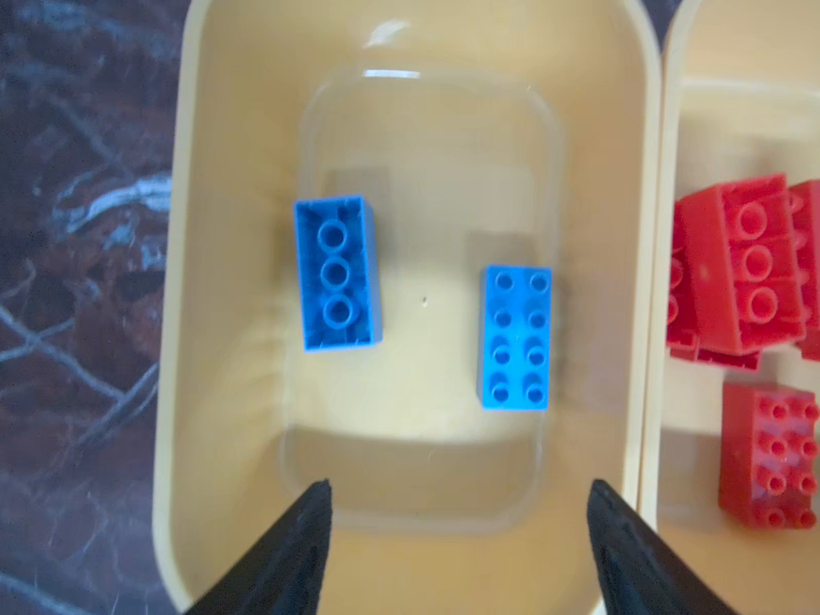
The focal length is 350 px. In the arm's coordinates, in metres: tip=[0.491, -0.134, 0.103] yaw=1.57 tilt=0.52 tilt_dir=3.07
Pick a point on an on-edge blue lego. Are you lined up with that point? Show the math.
On-edge blue lego: at (335, 223)
Where the gripper would land: (448, 418)
Gap right in the picture: about -0.052 m
Gap up in the picture: about 0.089 m
Picture right, in the arm's axes = (cos(yaw), sin(yaw)) = (cos(1.57), sin(1.57)) = (0.001, 1.000)
Picture up, in the arm's axes = (-sin(yaw), cos(yaw)) = (-1.000, 0.001)
Move = gap right * picture right + gap up * picture up = -0.052 * (0.001, 1.000) + 0.089 * (-1.000, 0.001) = (-0.089, -0.052) m
Goal = tip + move = (0.491, -0.134) + (-0.089, -0.052) = (0.402, -0.186) m
Length of the move = sqrt((-0.089)^2 + (-0.052)^2) = 0.103 m
Lined up (within 0.02 m)? 0.103 >= 0.02, so no
